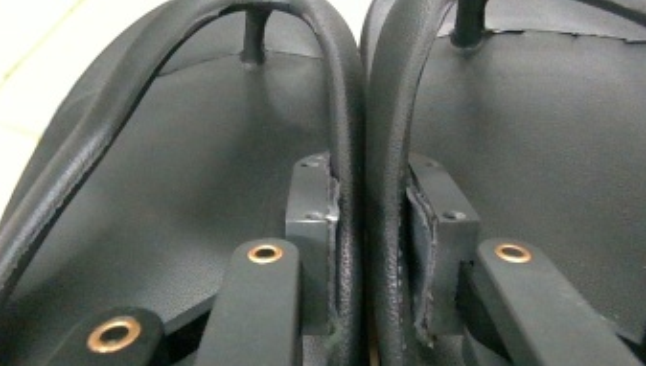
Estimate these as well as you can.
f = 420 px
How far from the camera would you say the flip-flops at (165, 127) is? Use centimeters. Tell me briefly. Looking through the camera, the flip-flops at (165, 127) is about 18.6 cm away.
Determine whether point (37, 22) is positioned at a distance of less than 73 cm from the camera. yes
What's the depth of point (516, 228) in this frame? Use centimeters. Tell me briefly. Point (516, 228) lies at roughly 11.8 cm from the camera.
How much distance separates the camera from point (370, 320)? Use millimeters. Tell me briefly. The depth of point (370, 320) is 85 mm.
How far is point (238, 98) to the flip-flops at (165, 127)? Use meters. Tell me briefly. The distance separating point (238, 98) and the flip-flops at (165, 127) is roughly 0.035 m.
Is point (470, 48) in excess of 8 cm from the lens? yes
